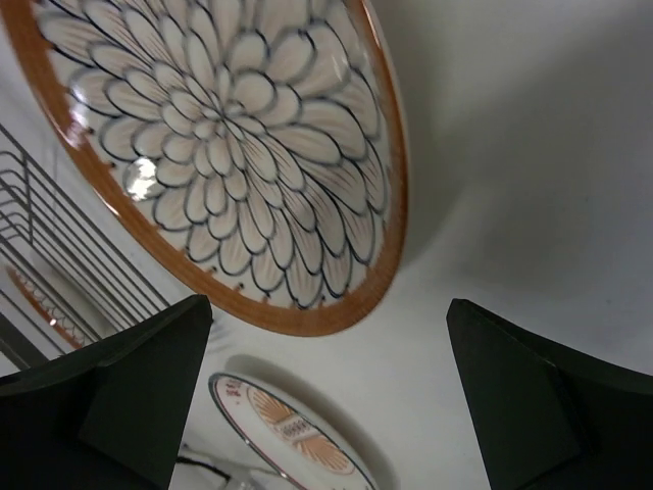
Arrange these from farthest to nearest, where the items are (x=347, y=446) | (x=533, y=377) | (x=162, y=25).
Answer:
(x=347, y=446), (x=162, y=25), (x=533, y=377)

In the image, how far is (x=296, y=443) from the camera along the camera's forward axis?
0.410 meters

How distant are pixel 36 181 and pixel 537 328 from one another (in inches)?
17.52

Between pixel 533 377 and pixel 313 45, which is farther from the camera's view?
pixel 313 45

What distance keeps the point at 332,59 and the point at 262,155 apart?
62 mm

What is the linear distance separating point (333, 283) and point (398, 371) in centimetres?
8.5

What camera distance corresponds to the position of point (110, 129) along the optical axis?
214mm

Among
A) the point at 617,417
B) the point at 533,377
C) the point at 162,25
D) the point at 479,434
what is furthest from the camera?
the point at 162,25

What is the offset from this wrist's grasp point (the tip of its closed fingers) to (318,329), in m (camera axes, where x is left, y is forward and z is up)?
(0.004, 0.035, -0.015)

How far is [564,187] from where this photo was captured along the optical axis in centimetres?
12.2

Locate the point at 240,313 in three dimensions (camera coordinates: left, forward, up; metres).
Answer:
(0.051, 0.219, -0.035)

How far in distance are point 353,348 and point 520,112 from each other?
16.6cm

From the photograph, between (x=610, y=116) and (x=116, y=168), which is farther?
(x=116, y=168)

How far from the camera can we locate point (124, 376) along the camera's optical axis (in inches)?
3.50

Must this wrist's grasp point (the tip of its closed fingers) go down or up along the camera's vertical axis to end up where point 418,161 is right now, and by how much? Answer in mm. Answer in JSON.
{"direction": "up", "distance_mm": 53}

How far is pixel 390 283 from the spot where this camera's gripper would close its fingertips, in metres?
0.026

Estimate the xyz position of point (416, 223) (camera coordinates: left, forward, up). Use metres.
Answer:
(-0.033, 0.161, 0.011)

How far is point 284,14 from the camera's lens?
0.452 feet

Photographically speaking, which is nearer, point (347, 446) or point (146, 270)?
point (347, 446)

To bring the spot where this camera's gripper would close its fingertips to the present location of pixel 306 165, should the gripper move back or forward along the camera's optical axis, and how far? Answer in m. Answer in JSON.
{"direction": "forward", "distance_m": 0.022}

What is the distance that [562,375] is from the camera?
7.9 centimetres

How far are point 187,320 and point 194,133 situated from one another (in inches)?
4.60

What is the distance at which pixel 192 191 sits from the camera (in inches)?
8.89

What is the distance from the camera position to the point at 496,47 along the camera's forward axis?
11.0cm

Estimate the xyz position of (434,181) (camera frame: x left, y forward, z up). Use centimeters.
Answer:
(-3.6, 14.5, 2.5)

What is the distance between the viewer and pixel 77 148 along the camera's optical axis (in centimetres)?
21.6

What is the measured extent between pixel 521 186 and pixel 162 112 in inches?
6.91
